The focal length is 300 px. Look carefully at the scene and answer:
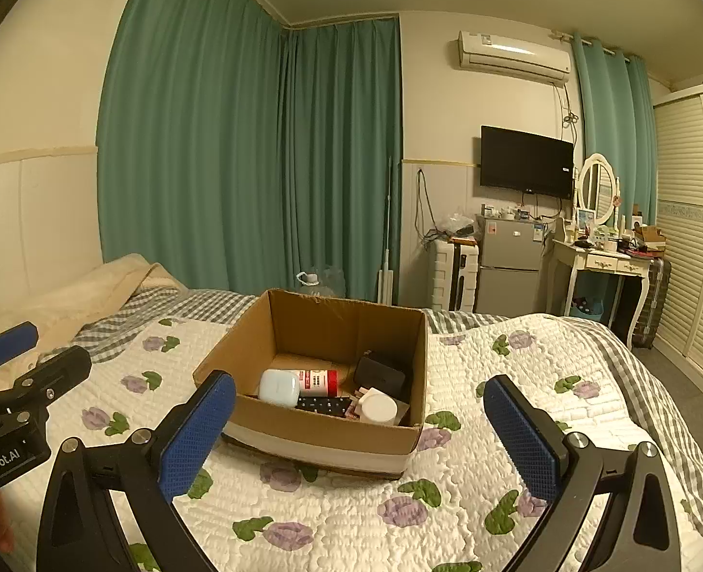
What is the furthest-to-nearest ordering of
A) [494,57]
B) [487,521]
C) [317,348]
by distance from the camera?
[494,57] > [317,348] > [487,521]

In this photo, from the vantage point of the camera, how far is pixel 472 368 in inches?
15.92

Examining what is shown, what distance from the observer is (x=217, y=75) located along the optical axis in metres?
1.223

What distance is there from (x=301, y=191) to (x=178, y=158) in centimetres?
117.1

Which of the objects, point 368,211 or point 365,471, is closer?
point 365,471

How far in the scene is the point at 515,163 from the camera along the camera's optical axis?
5.542ft

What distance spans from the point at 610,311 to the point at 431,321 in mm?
2223

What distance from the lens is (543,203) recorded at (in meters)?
1.746

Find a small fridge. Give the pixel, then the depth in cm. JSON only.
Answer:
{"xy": [508, 264], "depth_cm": 160.7}

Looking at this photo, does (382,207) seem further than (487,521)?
Yes

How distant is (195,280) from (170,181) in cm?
51.3

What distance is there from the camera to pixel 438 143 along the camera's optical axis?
187.1 cm

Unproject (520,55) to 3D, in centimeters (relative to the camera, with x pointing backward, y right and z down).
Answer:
(-135.7, 115.9, -161.3)

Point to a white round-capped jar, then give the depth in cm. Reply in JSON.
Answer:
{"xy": [378, 408], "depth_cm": 24.4}

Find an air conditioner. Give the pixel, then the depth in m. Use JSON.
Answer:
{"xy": [513, 56], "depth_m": 1.376}

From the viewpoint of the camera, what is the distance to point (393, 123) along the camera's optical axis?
1928 millimetres

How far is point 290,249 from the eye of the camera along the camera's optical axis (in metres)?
2.335

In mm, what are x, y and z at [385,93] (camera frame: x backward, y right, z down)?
(-1886, 243, -1435)

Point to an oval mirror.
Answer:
[598,194]

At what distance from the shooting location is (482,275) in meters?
1.652

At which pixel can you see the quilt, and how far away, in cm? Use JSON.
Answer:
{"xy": [482, 470], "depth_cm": 23.0}

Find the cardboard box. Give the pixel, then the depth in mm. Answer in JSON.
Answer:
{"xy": [313, 427], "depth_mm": 231}

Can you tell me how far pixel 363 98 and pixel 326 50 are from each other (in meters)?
0.592
